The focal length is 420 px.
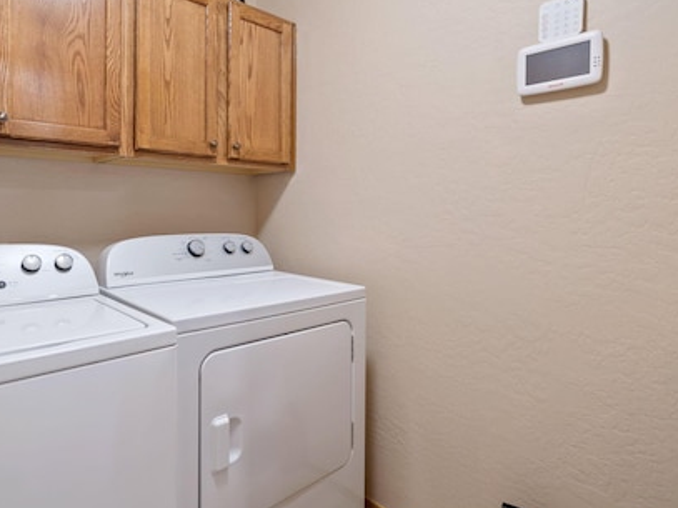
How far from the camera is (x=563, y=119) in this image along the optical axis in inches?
51.7

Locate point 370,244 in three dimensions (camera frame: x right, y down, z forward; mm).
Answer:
(120, -52, 1828)

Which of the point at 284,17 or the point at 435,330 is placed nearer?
the point at 435,330

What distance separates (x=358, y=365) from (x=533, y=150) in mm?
953

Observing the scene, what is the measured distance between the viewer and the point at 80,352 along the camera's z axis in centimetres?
87

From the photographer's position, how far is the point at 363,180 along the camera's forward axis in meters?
1.82

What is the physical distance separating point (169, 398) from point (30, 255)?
2.33ft

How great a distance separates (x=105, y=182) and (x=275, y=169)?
2.61ft

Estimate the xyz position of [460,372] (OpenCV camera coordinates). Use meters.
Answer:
(0.41, 0.41, 1.62)

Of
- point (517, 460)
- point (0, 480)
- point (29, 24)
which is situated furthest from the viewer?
point (517, 460)

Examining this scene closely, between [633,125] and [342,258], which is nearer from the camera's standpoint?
[633,125]

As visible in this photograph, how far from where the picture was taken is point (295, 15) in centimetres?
199

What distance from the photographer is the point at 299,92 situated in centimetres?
201

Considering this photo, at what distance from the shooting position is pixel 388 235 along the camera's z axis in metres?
1.76

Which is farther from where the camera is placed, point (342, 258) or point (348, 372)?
point (342, 258)

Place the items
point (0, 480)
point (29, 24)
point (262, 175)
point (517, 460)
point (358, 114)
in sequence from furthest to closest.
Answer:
1. point (262, 175)
2. point (358, 114)
3. point (517, 460)
4. point (29, 24)
5. point (0, 480)

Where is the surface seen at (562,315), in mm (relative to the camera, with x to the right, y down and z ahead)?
(650, 173, 1379)

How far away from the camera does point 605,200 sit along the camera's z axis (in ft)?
4.18

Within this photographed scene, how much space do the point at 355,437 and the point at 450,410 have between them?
0.36m

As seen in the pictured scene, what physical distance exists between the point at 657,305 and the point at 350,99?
4.14ft

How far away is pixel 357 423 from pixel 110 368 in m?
1.02

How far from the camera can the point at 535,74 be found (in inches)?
52.3

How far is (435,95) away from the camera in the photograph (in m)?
1.57
